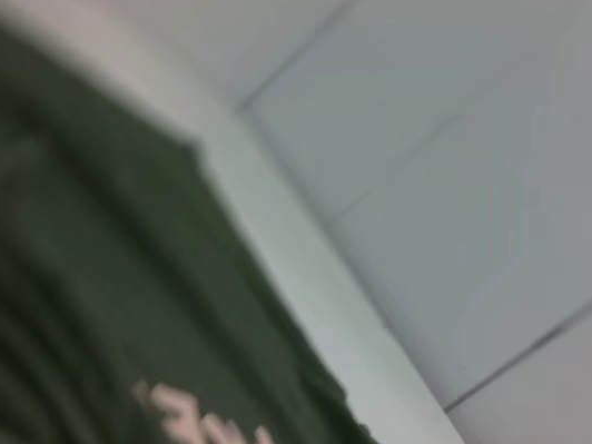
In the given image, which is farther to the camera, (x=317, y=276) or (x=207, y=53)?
(x=207, y=53)

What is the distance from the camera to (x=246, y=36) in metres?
1.240

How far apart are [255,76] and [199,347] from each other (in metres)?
0.933

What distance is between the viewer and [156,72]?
110.8 centimetres

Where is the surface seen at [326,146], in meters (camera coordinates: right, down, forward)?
(0.055, -0.136, 1.218)

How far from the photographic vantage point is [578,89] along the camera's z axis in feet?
3.380

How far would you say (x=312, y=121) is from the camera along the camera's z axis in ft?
4.091

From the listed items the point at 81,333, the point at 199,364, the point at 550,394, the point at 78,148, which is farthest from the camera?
the point at 550,394

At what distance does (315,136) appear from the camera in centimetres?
123.5

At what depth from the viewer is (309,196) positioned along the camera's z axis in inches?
47.57

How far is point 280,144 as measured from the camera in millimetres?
1269

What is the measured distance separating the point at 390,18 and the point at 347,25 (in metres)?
0.082

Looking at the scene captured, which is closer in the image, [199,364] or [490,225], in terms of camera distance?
[199,364]

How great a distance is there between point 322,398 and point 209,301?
121 millimetres

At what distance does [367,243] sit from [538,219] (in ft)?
0.886

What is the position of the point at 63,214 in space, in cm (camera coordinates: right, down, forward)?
(-15.0, -0.5, 44.5)

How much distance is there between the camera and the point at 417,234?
1083mm

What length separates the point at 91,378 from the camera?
324 mm

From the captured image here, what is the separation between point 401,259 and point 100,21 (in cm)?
60.2

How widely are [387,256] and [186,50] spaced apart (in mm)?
502

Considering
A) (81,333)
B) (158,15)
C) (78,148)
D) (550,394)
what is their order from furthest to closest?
(158,15) → (550,394) → (78,148) → (81,333)

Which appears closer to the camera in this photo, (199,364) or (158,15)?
(199,364)

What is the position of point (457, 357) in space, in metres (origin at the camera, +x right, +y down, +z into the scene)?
(0.238, 0.200, 0.989)
